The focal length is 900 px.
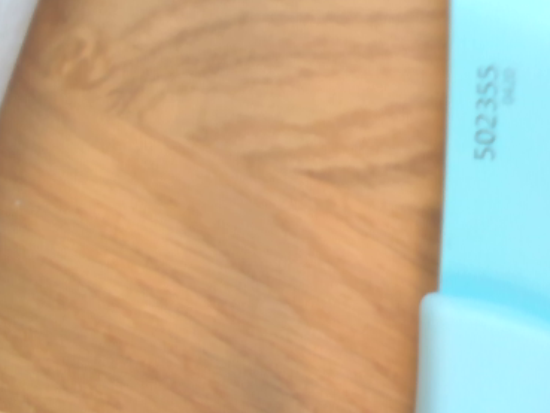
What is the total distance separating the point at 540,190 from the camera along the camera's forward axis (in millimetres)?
154

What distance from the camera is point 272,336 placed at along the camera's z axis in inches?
6.54

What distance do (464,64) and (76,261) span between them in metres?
0.078

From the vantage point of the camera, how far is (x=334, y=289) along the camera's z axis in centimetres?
16.4

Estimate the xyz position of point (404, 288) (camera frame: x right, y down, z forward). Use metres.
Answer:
(0.023, 0.015, 0.163)

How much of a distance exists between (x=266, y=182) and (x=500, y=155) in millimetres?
42

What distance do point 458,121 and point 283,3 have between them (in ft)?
0.123

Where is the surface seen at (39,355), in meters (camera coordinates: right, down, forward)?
(-0.043, 0.027, 0.170)

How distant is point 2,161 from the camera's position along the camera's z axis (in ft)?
0.551

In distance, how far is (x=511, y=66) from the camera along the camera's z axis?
15.4 cm

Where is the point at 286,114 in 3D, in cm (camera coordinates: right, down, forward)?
(0.2, -1.7, 16.2)

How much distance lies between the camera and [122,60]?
16.4cm

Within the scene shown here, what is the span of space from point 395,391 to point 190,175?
54mm

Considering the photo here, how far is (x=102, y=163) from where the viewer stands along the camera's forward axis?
166 mm

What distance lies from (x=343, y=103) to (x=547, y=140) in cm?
3.6

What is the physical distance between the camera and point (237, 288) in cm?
16.6

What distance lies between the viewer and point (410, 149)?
16.1cm
